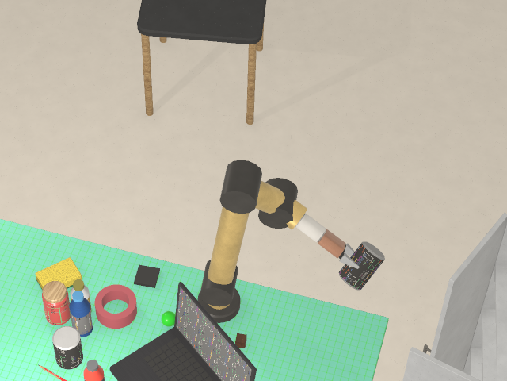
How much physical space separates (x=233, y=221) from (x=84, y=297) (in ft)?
1.76

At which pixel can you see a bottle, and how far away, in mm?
(81,313), 3567 mm

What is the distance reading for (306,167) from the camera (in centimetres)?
486.5

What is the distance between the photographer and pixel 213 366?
356.9cm

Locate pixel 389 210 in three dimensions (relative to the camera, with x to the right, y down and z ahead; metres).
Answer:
(0.486, 0.072, 4.754)

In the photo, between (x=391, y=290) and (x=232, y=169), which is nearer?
(x=232, y=169)

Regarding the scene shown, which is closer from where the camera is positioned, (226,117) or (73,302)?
(73,302)

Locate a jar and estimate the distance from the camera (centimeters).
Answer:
[56, 302], 359.1 centimeters

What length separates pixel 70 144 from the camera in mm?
4906

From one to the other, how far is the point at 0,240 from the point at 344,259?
1.06 meters

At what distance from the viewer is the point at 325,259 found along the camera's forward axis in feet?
15.15

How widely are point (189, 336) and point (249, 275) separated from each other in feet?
3.19

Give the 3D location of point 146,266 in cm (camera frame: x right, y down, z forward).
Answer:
(-30.7, 21.6, 379.7)

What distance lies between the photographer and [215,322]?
345.1cm

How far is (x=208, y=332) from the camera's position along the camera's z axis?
11.480 ft

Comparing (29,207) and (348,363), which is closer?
(348,363)

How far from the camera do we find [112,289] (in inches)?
145.72

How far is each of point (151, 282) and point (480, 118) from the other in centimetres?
178.9

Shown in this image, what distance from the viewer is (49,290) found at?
3.60 m
